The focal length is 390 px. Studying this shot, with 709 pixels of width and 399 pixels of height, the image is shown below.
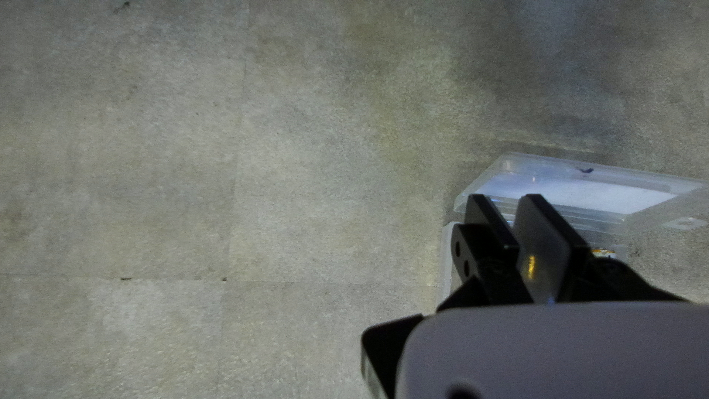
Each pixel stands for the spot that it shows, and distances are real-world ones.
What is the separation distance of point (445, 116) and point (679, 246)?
0.546 feet

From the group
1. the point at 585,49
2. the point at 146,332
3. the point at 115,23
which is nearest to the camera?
the point at 146,332

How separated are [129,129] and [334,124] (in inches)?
4.70

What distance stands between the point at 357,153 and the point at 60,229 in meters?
0.171

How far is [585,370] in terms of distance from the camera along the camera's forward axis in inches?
2.68

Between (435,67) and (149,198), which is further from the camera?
(435,67)

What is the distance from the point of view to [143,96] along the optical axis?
0.756ft

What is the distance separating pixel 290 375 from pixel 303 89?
0.547ft

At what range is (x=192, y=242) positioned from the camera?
218 mm

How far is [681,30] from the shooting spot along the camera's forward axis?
0.271m

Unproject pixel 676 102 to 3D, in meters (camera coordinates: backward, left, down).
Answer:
(-0.260, -0.217, -0.070)

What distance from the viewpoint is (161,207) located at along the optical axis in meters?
0.220

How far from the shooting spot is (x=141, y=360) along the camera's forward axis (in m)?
0.205

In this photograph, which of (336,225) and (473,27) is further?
(473,27)

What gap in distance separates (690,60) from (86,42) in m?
0.393

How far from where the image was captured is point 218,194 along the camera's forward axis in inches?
8.83

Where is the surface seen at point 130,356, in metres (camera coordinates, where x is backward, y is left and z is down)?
(-0.205, 0.117, 0.079)

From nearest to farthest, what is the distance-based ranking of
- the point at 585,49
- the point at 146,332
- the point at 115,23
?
1. the point at 146,332
2. the point at 115,23
3. the point at 585,49

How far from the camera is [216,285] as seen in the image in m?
0.215

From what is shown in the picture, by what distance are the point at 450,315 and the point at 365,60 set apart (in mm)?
203

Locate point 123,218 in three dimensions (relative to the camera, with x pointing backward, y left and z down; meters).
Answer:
(-0.218, 0.129, 0.006)

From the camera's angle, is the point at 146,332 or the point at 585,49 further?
the point at 585,49

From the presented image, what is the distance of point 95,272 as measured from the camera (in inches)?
8.32
